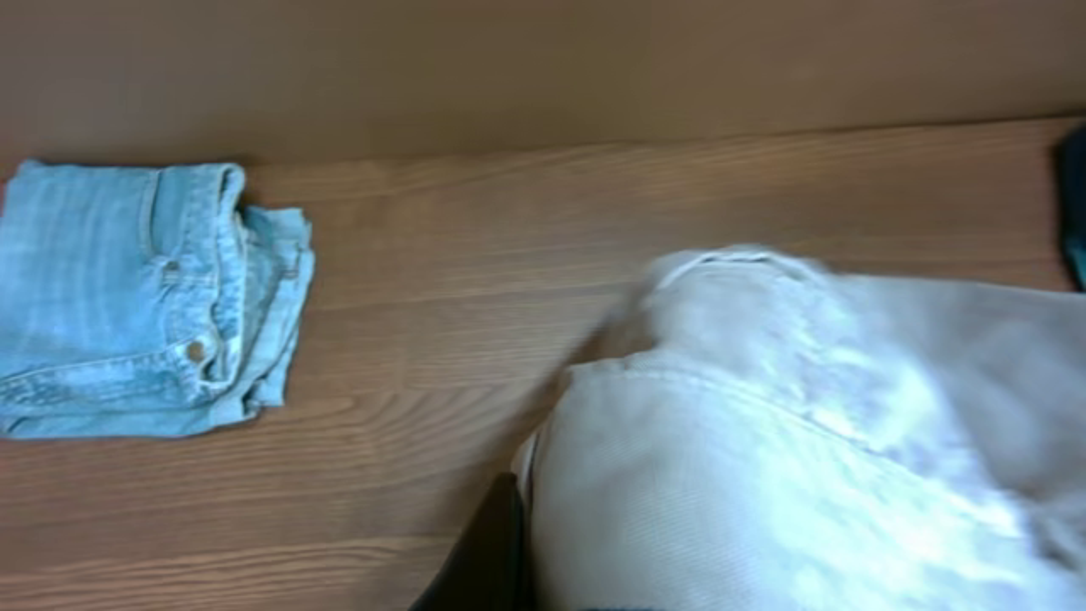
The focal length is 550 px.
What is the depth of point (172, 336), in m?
0.473
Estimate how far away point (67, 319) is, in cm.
47.9
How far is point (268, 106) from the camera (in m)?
0.484
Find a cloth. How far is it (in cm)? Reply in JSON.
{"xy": [156, 279], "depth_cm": 48.9}
